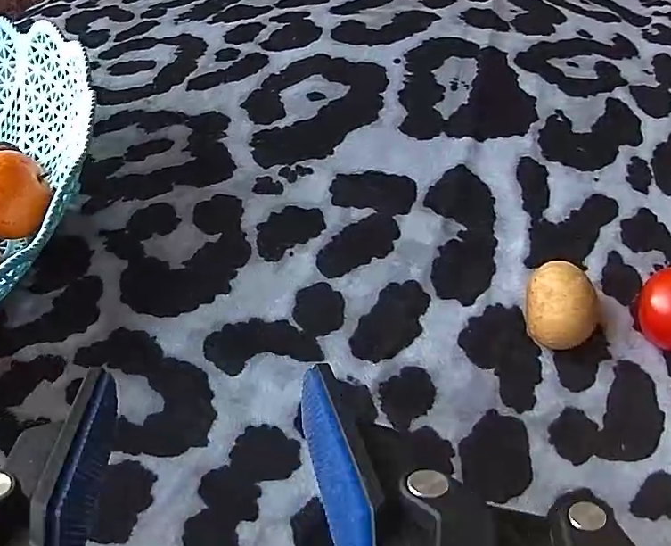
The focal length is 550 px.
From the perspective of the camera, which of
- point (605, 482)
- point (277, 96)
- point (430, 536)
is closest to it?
point (430, 536)

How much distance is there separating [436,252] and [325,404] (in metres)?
0.106

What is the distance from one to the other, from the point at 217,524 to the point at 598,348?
134mm

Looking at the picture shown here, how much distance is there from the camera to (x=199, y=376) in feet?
0.582

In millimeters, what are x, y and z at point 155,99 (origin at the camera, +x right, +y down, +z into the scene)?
(-94, -93, 272)

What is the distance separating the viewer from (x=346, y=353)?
180 millimetres

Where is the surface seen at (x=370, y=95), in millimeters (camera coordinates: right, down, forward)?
(19, -84, 253)

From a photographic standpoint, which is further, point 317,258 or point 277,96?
point 277,96

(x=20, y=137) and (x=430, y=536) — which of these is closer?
(x=430, y=536)

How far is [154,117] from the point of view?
0.263m

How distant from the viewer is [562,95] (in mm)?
239

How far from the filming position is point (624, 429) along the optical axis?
15.4 centimetres

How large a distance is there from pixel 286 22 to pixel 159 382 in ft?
0.725

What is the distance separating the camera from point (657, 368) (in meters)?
0.164

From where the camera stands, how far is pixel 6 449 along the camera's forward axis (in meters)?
0.160

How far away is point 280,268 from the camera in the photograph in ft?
0.661

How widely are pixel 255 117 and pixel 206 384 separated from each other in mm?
139

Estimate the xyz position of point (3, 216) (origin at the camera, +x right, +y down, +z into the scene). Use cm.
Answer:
(-13.4, -2.2, 19.3)

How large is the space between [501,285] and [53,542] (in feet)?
0.532

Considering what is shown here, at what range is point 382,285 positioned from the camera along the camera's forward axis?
19.3 cm

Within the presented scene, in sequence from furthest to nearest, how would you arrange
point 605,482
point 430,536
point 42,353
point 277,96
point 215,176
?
point 277,96
point 215,176
point 42,353
point 605,482
point 430,536

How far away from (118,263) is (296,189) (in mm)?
79

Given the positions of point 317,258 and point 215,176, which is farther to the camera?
point 215,176
